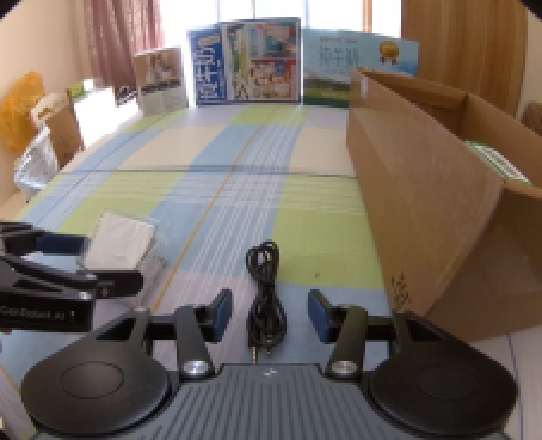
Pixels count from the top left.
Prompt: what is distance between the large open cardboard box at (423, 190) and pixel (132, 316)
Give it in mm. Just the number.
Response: 150

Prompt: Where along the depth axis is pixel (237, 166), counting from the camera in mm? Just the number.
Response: 334

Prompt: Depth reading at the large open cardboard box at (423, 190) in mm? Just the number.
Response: 119

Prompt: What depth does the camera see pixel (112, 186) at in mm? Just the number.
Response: 321

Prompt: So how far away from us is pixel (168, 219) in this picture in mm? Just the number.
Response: 259

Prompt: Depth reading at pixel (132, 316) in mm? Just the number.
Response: 80

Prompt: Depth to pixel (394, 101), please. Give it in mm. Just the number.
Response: 135

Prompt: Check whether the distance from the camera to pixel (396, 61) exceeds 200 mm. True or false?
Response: true

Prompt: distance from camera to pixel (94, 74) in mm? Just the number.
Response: 1232

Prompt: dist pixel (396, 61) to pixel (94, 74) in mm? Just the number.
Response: 1904

